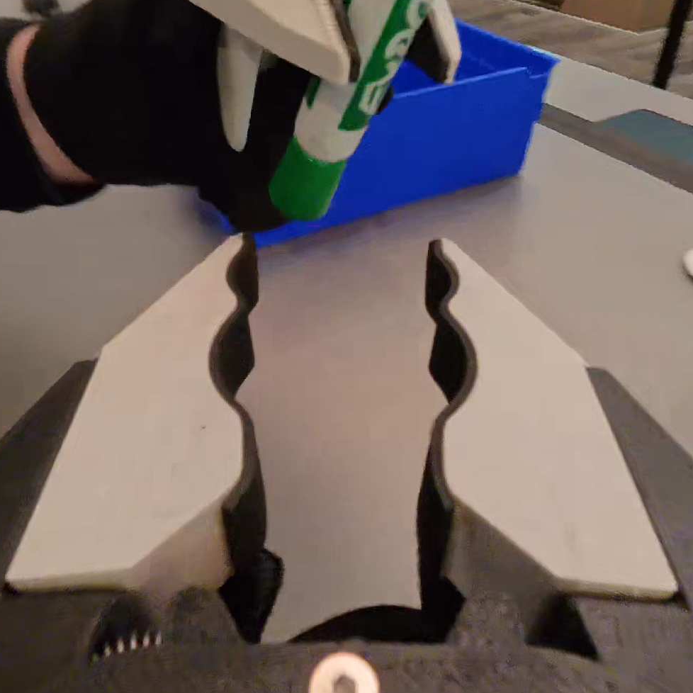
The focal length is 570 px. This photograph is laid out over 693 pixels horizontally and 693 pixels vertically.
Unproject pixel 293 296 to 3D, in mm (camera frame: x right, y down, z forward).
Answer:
(-39, -38, 404)

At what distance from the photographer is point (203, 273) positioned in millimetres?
115

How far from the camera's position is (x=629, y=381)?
33.2cm

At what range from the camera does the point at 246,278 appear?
119 millimetres

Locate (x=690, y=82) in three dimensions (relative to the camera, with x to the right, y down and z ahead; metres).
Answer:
(1.510, -1.177, 2.434)

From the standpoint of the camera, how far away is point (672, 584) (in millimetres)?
65

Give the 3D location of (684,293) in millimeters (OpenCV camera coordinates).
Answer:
(228, -39, 387)

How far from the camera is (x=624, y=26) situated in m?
2.988

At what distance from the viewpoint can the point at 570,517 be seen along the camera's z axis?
7.1 centimetres

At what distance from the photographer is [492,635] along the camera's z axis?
0.196 feet

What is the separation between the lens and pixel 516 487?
0.245 ft

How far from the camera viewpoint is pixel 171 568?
6.7 cm
